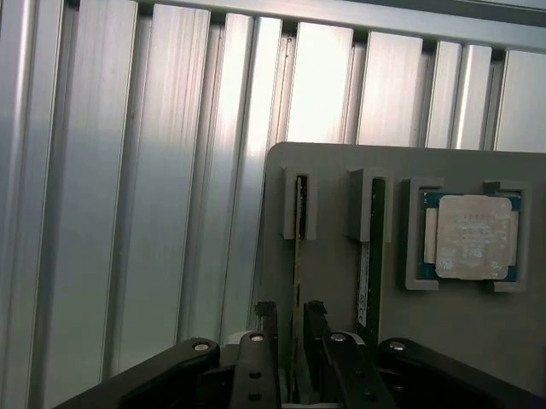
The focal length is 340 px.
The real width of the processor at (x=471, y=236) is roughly 5 cm.
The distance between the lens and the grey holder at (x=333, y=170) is 18 cm.
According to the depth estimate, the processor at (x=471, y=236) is 17 cm from the camera.
